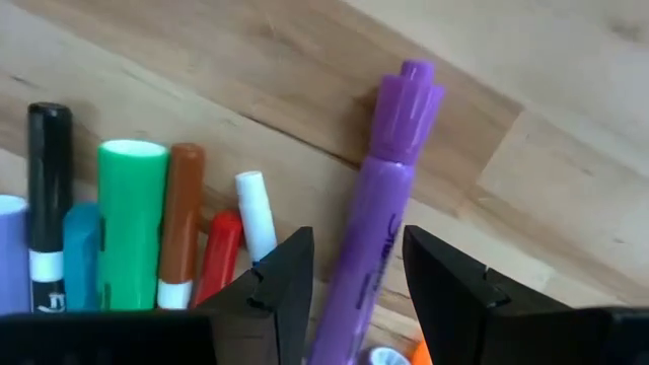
> How far is the fingertip position from the purple marker at pixel 375,219?
1.1 centimeters
